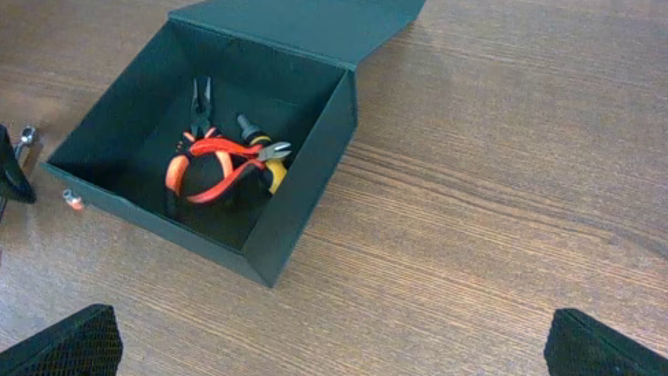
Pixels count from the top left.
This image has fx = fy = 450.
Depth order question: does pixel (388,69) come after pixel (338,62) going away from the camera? Yes
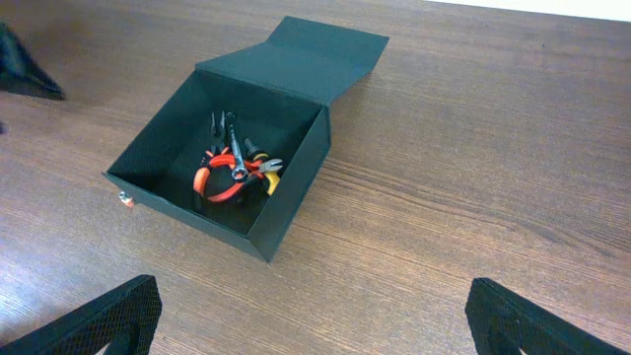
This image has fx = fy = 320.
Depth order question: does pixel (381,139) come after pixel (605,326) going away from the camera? Yes
